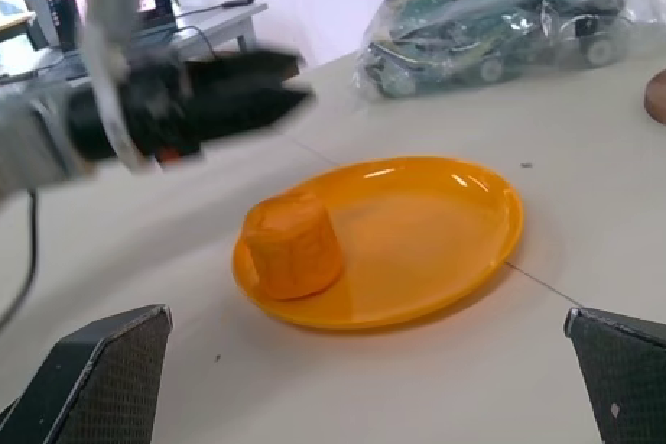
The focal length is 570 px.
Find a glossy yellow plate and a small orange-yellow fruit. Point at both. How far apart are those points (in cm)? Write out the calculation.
Glossy yellow plate: pixel (452, 239), depth ≈ 37.9 cm
Small orange-yellow fruit: pixel (293, 246), depth ≈ 34.6 cm
Offset in the image plane ≈ 10.6 cm
Depth offset = 37.9 − 34.6 = 3.3 cm
Distance = √(offset in the image plane² + depth offset²) = √(10.6² + 3.3²) = 11.1 cm
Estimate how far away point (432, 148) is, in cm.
51.0
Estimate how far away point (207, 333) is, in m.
0.37
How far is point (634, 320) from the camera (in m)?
0.09
